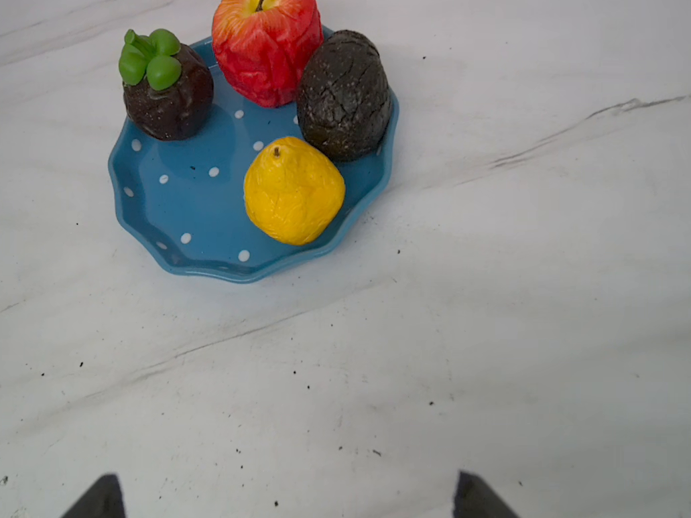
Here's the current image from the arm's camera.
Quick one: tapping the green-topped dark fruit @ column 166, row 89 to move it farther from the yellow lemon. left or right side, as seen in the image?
right
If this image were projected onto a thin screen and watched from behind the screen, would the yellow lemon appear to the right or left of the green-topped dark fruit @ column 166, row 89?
left
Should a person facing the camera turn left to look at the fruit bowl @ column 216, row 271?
no
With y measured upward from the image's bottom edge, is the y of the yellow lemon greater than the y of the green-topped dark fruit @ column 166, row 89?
no
